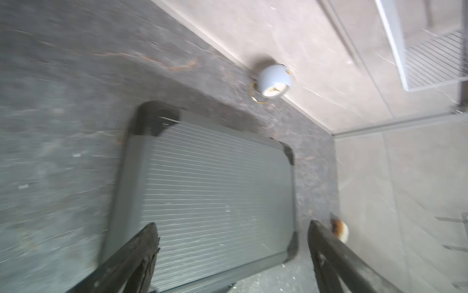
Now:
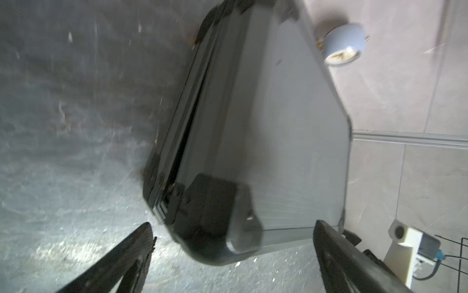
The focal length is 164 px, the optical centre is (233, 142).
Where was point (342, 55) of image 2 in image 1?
[276, 88]
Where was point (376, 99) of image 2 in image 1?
[334, 104]
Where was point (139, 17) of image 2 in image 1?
[75, 148]
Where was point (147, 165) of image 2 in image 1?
[101, 252]
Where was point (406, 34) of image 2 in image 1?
[323, 56]
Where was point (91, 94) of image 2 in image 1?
[44, 217]
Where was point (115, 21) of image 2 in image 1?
[56, 160]
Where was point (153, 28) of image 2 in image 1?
[88, 149]
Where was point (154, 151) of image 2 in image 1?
[104, 239]
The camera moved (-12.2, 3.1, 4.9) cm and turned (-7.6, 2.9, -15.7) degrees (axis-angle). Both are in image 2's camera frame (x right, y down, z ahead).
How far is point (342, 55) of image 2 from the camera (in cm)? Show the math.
In image 1: (276, 88)
Lens distortion: small, but non-square pixels can throw off triangulation
Depth by eye ~ 38.5 cm
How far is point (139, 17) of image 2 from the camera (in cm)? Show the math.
In image 1: (75, 148)
Lens distortion: small, but non-square pixels can throw off triangulation
Depth by eye ~ 15.3 cm
